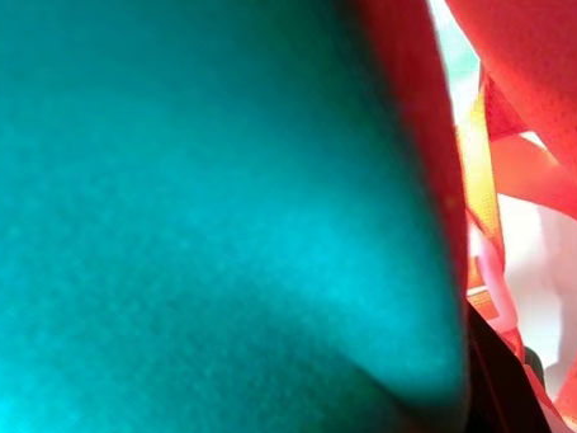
depth reading for pixel column 50, row 117: 0.051 m
distance camera to pixel column 356, row 384: 0.057 m
3D distance between pixel column 339, row 343 and pixel column 143, row 73: 0.036 m
pixel column 311, row 241 range from camera: 0.055 m
pixel column 339, row 343 depth value: 0.057 m
depth at pixel column 439, row 386: 0.060 m
3D dist pixel column 439, row 386 to pixel column 311, row 241: 0.025 m
